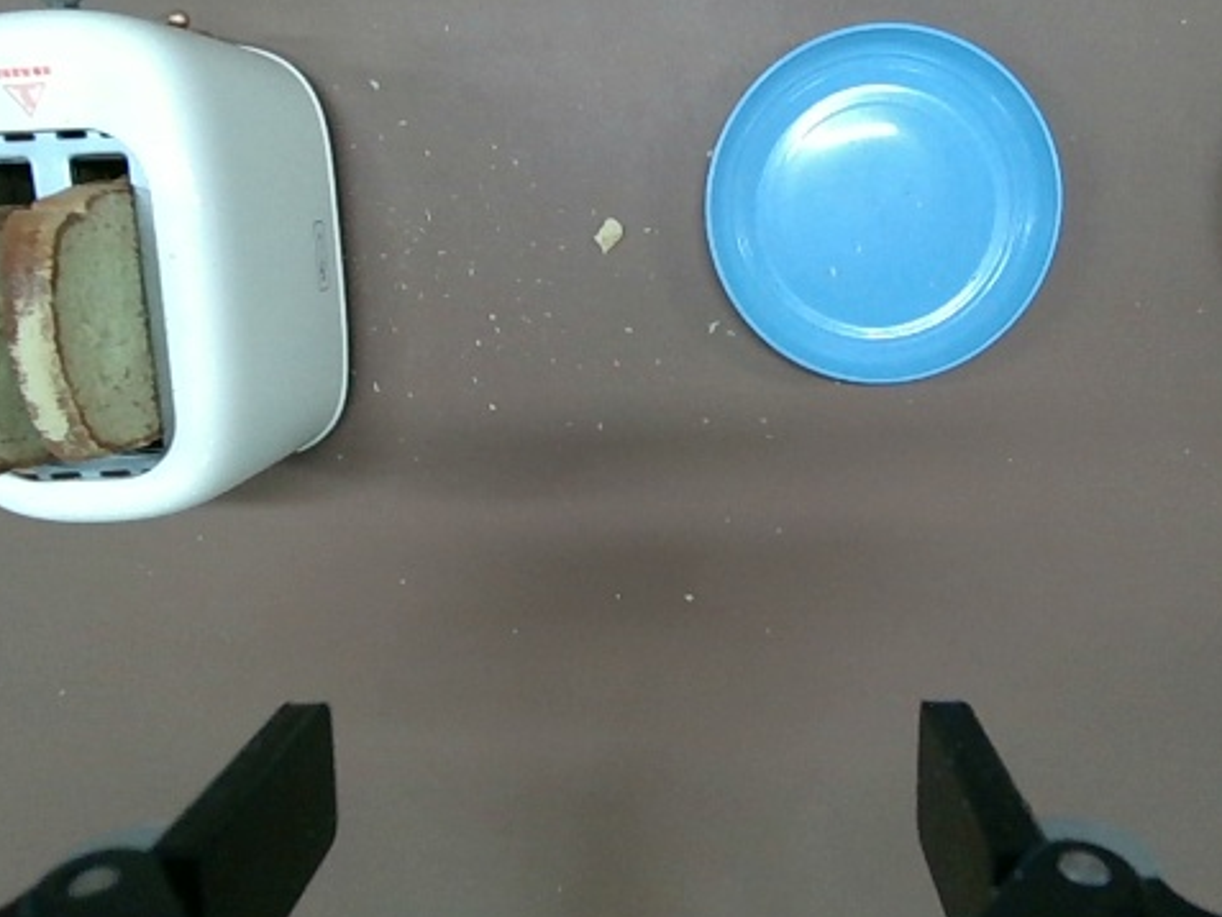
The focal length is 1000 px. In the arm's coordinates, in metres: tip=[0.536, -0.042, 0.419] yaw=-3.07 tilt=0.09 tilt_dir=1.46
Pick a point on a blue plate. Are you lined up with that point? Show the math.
Blue plate: pixel (885, 165)
Going straight down, the gripper lands at: (686, 327)
Error right in the picture ≈ 0.114 m
Error up in the picture ≈ 0.092 m
Picture right, in the arm's axes = (cos(yaw), sin(yaw)) = (cos(-3.07), sin(-3.07)) = (-0.997, -0.072)
Picture up, in the arm's axes = (-sin(yaw), cos(yaw)) = (0.072, -0.997)
Move = error right * picture right + error up * picture up = 0.114 * (-0.997, -0.072) + 0.092 * (0.072, -0.997) = (-0.107, -0.100) m
New position = tip + move = (0.536, -0.042) + (-0.107, -0.100) = (0.429, -0.142) m
Distance to move = sqrt((-0.107)^2 + (-0.100)^2) = 0.146 m
Lined up (within 0.02 m)? 0.146 >= 0.02, so no
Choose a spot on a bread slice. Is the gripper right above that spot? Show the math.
Bread slice: pixel (73, 262)
Going straight down, the gripper lands at: (686, 327)
Error right in the picture ≈ -0.226 m
Error up in the picture ≈ 0.061 m
Picture right, in the arm's axes = (cos(yaw), sin(yaw)) = (cos(-3.07), sin(-3.07)) = (-0.997, -0.072)
Picture up, in the arm's axes = (-sin(yaw), cos(yaw)) = (0.072, -0.997)
Move = error right * picture right + error up * picture up = -0.226 * (-0.997, -0.072) + 0.061 * (0.072, -0.997) = (0.230, -0.045) m
New position = tip + move = (0.536, -0.042) + (0.230, -0.045) = (0.766, -0.087) m
Distance to move = sqrt(0.230^2 + (-0.045)^2) = 0.234 m
Lined up (within 0.02 m)? 0.234 >= 0.02, so no
